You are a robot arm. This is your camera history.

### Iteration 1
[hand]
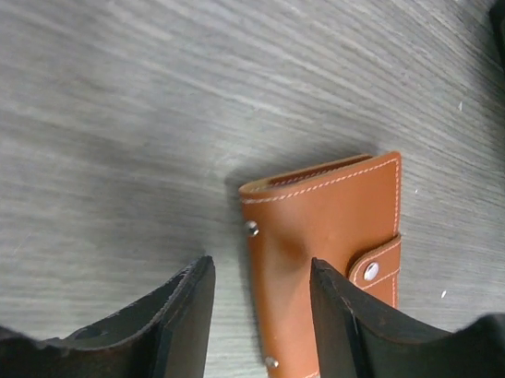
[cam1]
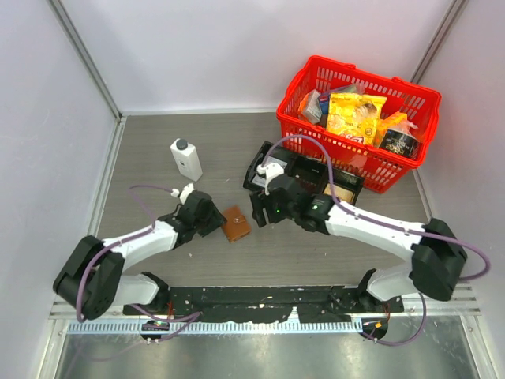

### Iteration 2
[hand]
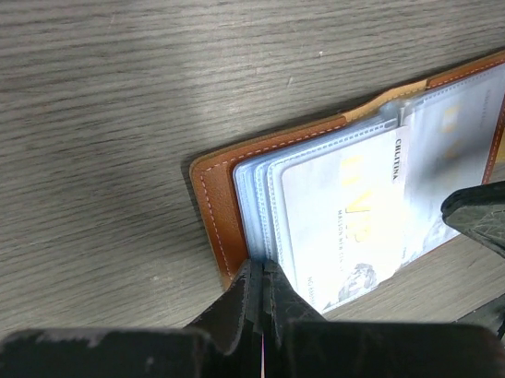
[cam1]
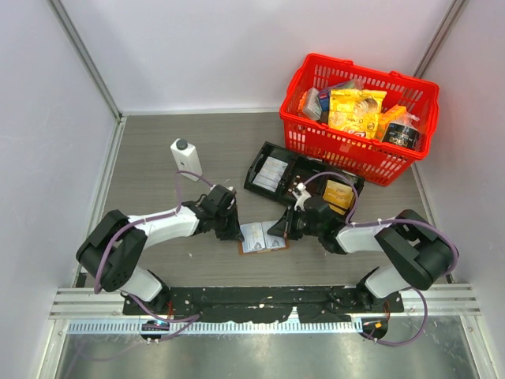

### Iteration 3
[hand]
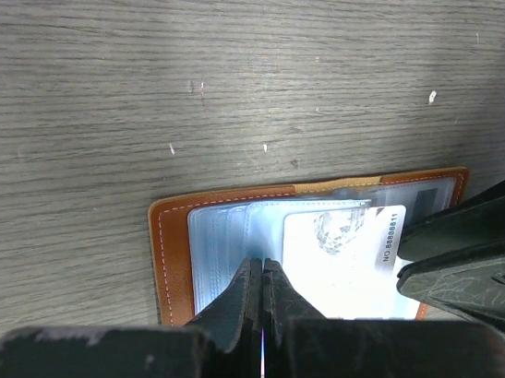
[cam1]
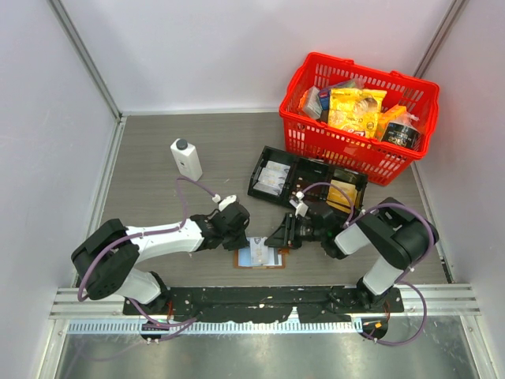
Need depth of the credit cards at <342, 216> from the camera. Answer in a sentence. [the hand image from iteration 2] Looking through the camera, the credit cards at <342, 216> is about 147mm away.
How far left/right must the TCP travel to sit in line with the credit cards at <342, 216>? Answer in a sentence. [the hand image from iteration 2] The lateral shift required before the jaws line up with the credit cards at <342, 216> is 33mm right.
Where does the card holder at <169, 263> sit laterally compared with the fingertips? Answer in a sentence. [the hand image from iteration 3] The left/right gap between the gripper fingers and the card holder at <169, 263> measures 35mm left.
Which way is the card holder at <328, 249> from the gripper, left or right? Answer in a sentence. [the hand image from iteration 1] To center on the card holder at <328, 249>, the arm must translate right.
